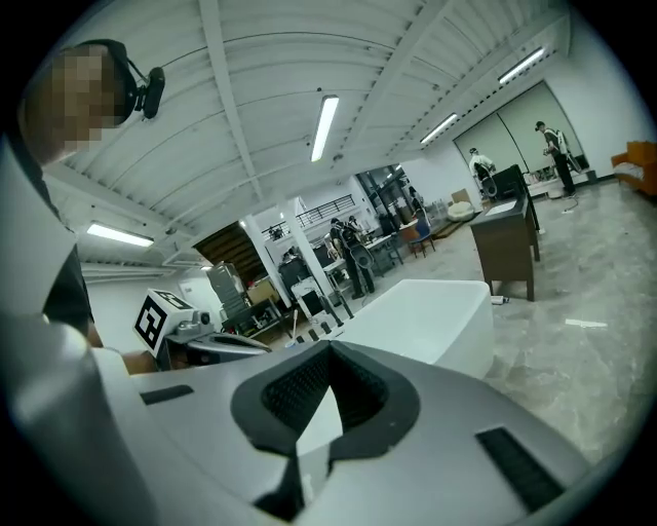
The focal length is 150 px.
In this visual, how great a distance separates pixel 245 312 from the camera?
8.144 ft

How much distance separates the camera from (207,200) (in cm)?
194.5

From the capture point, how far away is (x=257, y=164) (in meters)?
2.138

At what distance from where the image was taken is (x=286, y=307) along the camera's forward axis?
330.9cm

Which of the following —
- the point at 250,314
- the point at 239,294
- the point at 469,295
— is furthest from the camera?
the point at 239,294

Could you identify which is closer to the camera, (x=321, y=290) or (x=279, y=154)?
(x=279, y=154)

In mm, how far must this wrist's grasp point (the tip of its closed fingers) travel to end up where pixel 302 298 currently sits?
2778

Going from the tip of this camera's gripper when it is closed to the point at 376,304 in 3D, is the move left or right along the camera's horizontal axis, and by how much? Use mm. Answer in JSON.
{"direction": "right", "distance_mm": 349}

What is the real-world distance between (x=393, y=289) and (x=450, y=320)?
1.606ft

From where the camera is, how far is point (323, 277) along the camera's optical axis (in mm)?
3245

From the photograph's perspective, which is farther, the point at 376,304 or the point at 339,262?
the point at 339,262

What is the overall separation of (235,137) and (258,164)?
2.889 ft

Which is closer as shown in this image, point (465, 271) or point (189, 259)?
point (465, 271)

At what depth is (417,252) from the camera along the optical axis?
3.738 meters

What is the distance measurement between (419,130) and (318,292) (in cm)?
449.2

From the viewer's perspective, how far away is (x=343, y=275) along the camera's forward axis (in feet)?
11.990

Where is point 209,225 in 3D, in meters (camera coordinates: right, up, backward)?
(-2.562, 0.846, -2.755)

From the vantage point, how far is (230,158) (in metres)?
1.723

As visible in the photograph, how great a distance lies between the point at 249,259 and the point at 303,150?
3.114 meters

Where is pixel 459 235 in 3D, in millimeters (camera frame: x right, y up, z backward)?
(3161, 733, -3169)

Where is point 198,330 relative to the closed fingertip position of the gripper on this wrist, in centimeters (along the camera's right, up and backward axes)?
(-17.5, -3.6, -6.0)

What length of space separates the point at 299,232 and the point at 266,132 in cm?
193.8

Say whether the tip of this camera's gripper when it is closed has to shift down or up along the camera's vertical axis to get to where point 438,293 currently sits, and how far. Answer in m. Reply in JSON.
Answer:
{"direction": "down", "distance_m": 0.130}

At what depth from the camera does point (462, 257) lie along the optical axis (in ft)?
7.172

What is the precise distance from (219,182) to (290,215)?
4.959ft

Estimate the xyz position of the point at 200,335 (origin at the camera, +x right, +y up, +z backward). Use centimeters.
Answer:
(-17.9, -9.6, -16.6)

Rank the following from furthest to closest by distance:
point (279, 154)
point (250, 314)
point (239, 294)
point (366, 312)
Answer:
point (239, 294) → point (250, 314) → point (279, 154) → point (366, 312)
